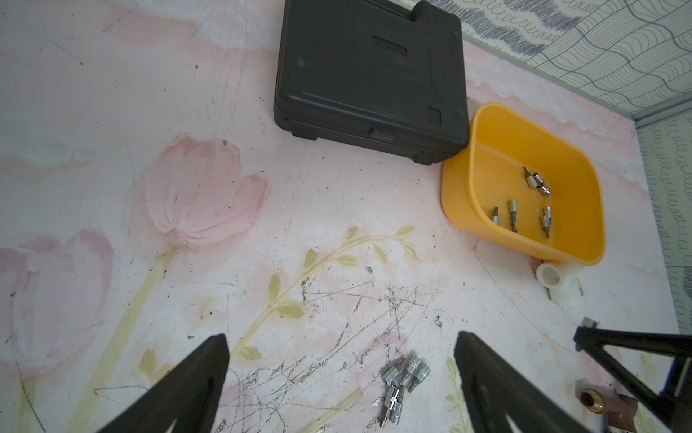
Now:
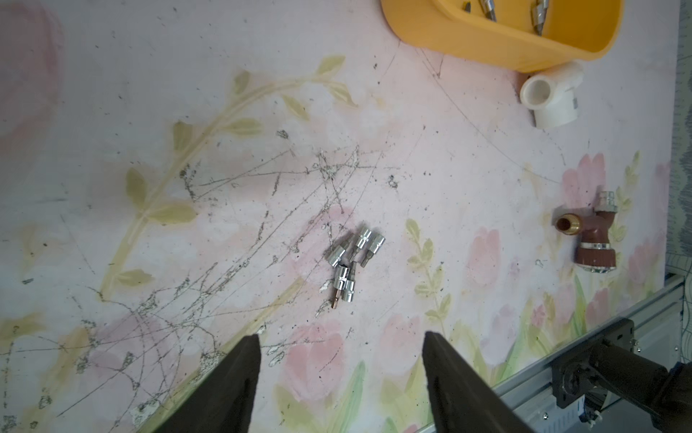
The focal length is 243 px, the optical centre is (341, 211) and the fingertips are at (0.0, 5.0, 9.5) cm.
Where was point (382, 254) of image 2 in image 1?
[425, 384]
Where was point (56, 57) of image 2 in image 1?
[262, 203]
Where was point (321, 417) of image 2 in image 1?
out of view
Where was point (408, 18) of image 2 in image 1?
[457, 213]
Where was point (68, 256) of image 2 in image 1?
[220, 325]
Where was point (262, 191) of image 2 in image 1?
[348, 307]
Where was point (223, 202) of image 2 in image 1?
[322, 310]
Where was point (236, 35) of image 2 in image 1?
[355, 205]
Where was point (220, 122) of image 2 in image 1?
[334, 254]
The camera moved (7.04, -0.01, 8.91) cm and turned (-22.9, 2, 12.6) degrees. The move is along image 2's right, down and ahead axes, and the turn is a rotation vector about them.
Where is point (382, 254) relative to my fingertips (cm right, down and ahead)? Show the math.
Match in image 1: (425, 384)
Lens distortion: small
Corrected for the turn = (425, 384) rotated by (22.9, -2, -12.6) degrees = (424, 248)
Parallax in x = 424 - 382 = 42 px
Pixels from centre = 424 - 341 = 83 px
Depth = (focal length * move right - pixels from centre * move ahead) / parallax = (243 * 7.04 - 83 * 8.91) / 42 = (1710.72 - 739.53) / 42 = 971.19 / 42 = 23.1 cm
Right of the camera ~ 3.9 cm
Down from the camera ~ 3.8 cm
Offset = (right, down, depth) - fingertips = (3.9, 3.8, 23.1) - (0.0, 5.0, 9.5) = (3.9, -1.2, 13.6) cm
Is that point where the fingertips would close? no
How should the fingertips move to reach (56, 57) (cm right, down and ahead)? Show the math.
Match in image 1: (262, 203)
Lens distortion: small
Corrected for the turn = (262, 203) rotated by (22.9, -2, -12.6) degrees = (234, 120)
Parallax in x = 234 - 56 = 178 px
Pixels from centre = 234 - 341 = -107 px
Depth = (focal length * move right - pixels from centre * move ahead) / parallax = (243 * 7.04 - (-107) * 8.91) / 178 = (1710.72 - (-953.37)) / 178 = 2664.09 / 178 = 15.0 cm
Right of the camera ~ -17.7 cm
Down from the camera ~ -9.0 cm
Offset = (right, down, depth) - fingertips = (-17.7, -9.0, 15.0) - (0.0, 5.0, 9.5) = (-17.7, -14.0, 5.5) cm
Is that point where the fingertips would close? no
